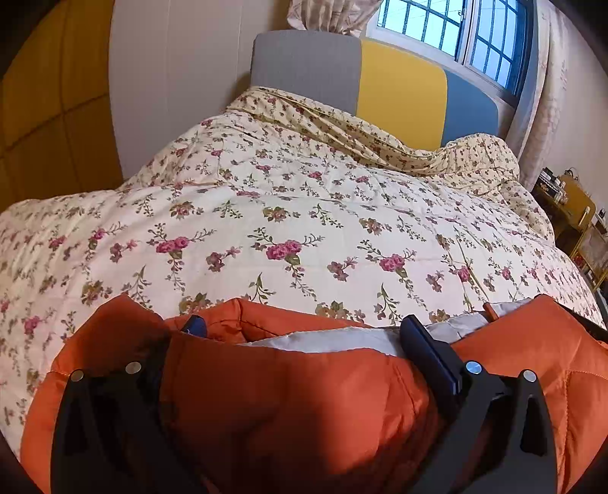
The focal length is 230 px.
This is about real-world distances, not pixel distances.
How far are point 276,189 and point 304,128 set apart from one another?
434 mm

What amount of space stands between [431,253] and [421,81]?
824mm

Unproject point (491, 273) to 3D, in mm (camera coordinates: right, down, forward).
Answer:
(239, 24, 228)

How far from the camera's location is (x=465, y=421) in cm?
4.1

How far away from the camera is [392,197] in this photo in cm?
41.0

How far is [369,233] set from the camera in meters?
0.23

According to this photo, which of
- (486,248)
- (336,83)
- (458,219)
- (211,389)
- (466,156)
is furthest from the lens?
(466,156)

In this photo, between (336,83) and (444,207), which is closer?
(444,207)

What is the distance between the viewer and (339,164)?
18.88 inches

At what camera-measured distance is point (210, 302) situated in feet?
0.51

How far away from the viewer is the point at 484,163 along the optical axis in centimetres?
75.3

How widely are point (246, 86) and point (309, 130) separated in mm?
494

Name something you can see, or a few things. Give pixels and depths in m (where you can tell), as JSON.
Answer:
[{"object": "orange quilted puffer jacket", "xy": [288, 398]}, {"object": "cluttered side table", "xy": [566, 205]}, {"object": "floral quilt", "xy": [304, 212], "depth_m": 0.243}, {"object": "barred window", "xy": [456, 34]}, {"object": "wooden wardrobe", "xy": [45, 113]}]

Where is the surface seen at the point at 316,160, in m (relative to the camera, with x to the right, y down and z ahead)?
(0.029, -0.207, 0.490)

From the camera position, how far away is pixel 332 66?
1.987ft

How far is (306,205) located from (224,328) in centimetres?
17.2

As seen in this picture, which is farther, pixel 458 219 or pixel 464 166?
pixel 464 166

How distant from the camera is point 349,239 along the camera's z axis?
0.729ft
